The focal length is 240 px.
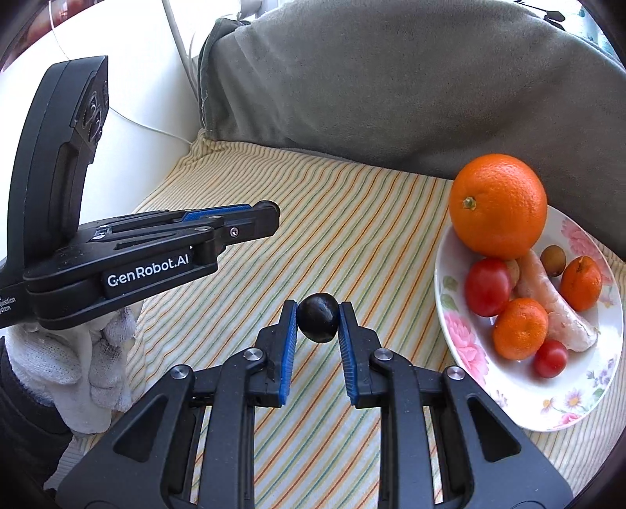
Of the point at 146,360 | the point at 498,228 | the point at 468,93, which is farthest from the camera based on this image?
the point at 146,360

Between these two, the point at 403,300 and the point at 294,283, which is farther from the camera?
the point at 294,283

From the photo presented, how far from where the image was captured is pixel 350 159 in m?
0.260

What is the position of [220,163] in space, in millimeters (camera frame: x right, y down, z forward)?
(-139, -130, 320)

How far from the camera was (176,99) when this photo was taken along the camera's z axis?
0.950ft

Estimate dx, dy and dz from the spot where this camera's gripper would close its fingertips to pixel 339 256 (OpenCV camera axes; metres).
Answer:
(0.018, -0.032, 0.049)

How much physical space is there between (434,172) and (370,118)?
8.2 cm

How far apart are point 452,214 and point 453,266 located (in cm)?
3.5

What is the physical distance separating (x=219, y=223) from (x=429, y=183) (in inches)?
7.26

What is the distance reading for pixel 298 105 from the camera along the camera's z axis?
0.774ft

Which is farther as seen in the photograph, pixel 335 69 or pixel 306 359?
pixel 335 69

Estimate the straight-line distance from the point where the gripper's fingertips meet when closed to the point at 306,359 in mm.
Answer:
31

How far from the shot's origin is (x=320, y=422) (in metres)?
0.110

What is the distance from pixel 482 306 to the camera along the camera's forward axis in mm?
105

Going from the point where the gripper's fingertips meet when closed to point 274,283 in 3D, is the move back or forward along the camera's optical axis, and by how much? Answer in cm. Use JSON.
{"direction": "forward", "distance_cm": 4.8}

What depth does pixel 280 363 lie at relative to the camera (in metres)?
0.078

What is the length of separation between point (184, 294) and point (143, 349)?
2.62 inches

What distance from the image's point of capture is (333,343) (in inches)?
5.52

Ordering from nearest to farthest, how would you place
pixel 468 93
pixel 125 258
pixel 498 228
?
1. pixel 125 258
2. pixel 498 228
3. pixel 468 93

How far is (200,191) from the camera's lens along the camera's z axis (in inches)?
11.26

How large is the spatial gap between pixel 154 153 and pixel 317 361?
38.1cm

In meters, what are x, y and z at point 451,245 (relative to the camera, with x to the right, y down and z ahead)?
(0.088, -0.004, 0.136)

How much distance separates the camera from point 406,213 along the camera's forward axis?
0.622 feet

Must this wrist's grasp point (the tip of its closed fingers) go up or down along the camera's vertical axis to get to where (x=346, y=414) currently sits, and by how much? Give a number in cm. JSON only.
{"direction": "down", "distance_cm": 5.5}

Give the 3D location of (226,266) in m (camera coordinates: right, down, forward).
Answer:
(-0.075, 0.013, 0.198)

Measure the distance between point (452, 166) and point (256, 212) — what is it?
183mm
